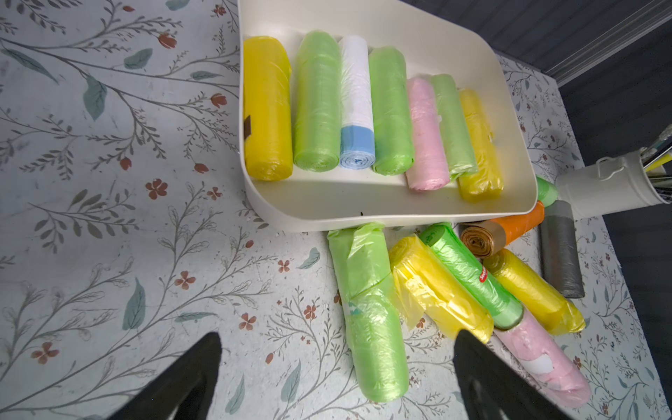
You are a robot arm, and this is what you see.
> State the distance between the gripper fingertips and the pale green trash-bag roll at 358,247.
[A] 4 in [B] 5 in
B
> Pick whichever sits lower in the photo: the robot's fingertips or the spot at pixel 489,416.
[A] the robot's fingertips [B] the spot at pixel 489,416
B
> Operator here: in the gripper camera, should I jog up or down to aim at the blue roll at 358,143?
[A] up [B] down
A
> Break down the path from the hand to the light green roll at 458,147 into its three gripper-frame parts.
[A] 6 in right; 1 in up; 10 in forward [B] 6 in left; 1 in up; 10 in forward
A
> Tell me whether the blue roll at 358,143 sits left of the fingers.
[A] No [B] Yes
A
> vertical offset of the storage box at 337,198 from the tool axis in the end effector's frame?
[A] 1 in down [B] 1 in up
A
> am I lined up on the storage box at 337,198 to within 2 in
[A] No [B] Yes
B
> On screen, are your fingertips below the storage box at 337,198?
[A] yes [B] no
A
